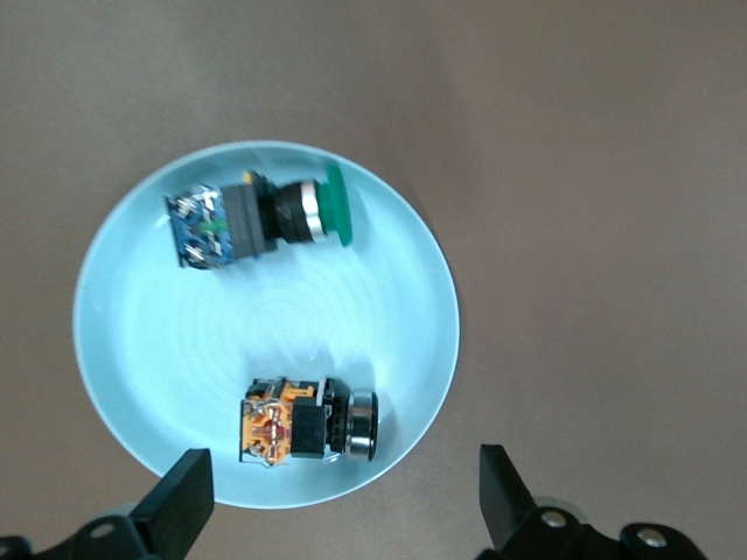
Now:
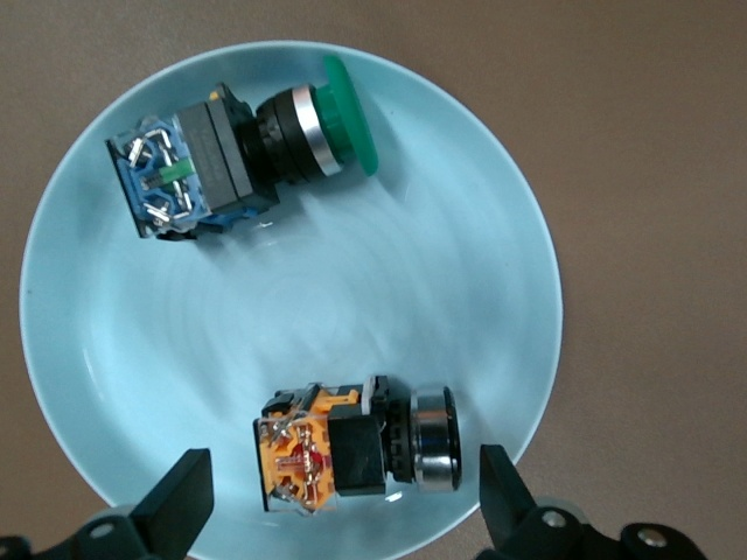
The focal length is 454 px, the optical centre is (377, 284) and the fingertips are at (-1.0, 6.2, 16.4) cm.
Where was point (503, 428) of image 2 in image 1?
[408, 423]
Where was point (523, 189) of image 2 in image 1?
[444, 268]
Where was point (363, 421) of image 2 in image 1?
[316, 410]
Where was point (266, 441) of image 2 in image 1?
[247, 415]
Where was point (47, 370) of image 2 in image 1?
[89, 347]
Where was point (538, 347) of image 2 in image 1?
[439, 372]
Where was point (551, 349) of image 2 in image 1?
[447, 374]
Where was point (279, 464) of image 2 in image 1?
[254, 432]
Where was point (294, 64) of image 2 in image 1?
[305, 158]
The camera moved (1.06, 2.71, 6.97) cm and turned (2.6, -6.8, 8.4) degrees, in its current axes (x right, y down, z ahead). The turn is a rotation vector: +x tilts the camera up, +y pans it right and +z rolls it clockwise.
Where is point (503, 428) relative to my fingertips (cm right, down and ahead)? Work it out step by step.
Same point in image 1: (408, 423)
Lens distortion: small
With the camera's turn undone = (408, 423) rotated by (-2.6, 6.8, -8.4) degrees = (486, 438)
Parallax in x = 486 - 503 = -17 px
Pixels from centre = 486 - 377 = 109 px
Depth = (focal length * move right - pixels from centre * move ahead) / parallax = (454 * 1.06 - 109 * 6.97) / (-17) = (481.24 - 759.73) / (-17) = -278.49 / (-17) = 16.4 cm
Right of the camera = (x - centre x) * depth / focal length = (503 - 377) * 16.4 / 454 = 4.6 cm
Down from the camera = (y - centre y) * depth / focal length = (428 - 284) * 16.4 / 454 = 5.2 cm
Offset = (right, down, depth) - fingertips = (4.6, 5.2, 16.4) - (-1.0, 6.2, 16.4) = (5.6, -1.0, 0.0) cm
Between the fingers? no
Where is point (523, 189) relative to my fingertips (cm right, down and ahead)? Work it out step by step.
Same point in image 1: (444, 268)
Lens distortion: small
With the camera's turn undone = (444, 268) rotated by (-2.6, 6.8, -8.4) degrees = (498, 275)
Parallax in y = 275 - 189 = 86 px
Pixels from centre = 275 - 284 = -9 px
Depth = (focal length * move down - pixels from centre * move ahead) / parallax = (454 * 2.71 - (-9) * 6.97) / 86 = (1230.34 - (-62.73)) / 86 = 1293.07 / 86 = 15.0 cm
Right of the camera = (x - centre x) * depth / focal length = (523 - 377) * 15.0 / 454 = 4.8 cm
Down from the camera = (y - centre y) * depth / focal length = (189 - 284) * 15.0 / 454 = -3.1 cm
Offset = (right, down, depth) - fingertips = (4.8, -3.1, 15.0) - (-1.0, 6.2, 16.4) = (5.8, -9.3, -1.4) cm
Between the fingers? no
